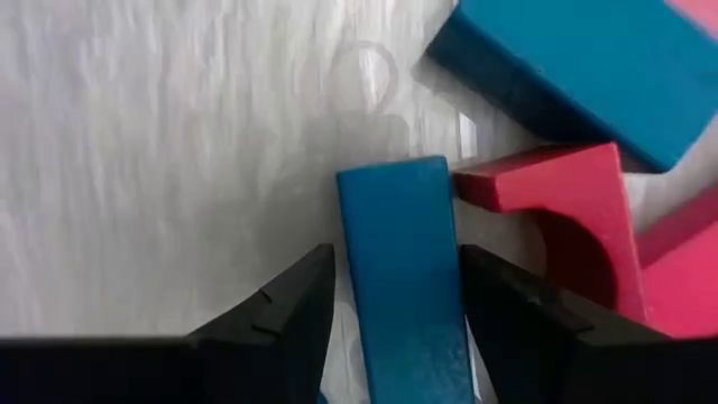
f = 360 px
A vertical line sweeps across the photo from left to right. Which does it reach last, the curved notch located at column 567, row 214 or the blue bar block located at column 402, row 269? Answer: The curved notch
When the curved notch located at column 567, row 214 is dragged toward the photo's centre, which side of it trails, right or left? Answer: Right
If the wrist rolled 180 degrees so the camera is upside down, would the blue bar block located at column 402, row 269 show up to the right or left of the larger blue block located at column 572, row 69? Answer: Right
